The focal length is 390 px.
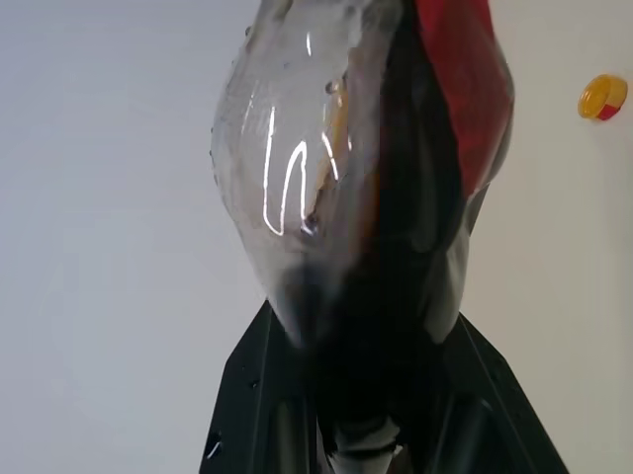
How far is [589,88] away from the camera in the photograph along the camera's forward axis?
0.305 m

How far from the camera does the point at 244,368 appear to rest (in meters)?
0.065

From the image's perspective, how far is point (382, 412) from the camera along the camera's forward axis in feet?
0.223

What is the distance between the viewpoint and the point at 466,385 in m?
0.064

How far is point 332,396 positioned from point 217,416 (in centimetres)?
2.0

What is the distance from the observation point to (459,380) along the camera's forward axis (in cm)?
6.5

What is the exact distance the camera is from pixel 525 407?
6.2 cm

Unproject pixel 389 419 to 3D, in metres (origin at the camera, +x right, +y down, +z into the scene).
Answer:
(0.013, 0.032, 0.068)

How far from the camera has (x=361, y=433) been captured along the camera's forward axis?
69 millimetres

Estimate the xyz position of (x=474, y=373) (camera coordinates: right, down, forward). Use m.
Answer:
(0.027, 0.023, 0.066)

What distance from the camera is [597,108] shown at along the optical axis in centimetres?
29.7

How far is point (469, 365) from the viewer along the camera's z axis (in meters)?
0.067

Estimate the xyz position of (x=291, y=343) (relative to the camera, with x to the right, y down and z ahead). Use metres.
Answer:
(-0.004, 0.018, 0.068)
